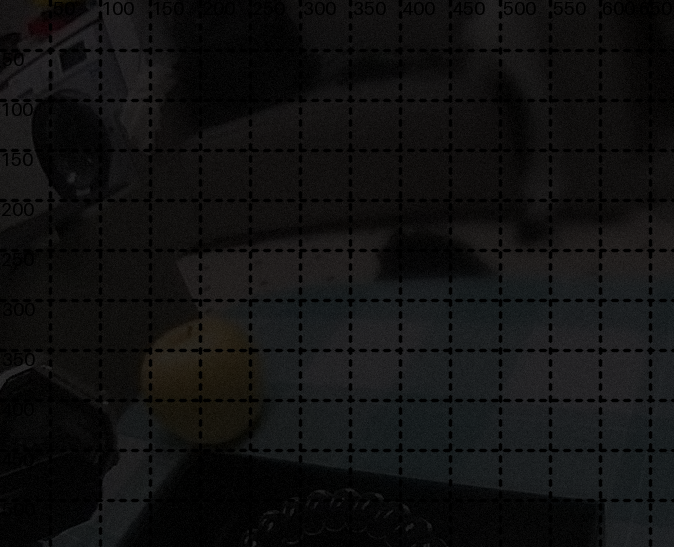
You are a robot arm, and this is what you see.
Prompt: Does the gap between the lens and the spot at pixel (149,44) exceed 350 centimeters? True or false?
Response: False.

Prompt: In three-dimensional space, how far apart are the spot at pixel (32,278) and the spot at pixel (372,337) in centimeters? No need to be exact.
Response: ~26 centimeters.

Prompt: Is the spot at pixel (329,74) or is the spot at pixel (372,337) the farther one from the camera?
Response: The spot at pixel (329,74).

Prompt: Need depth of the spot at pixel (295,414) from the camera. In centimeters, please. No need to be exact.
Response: ~37 centimeters.

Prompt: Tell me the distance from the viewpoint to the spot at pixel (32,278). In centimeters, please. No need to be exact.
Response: ~43 centimeters.

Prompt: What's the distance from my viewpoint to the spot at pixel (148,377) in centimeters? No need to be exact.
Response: ~35 centimeters.

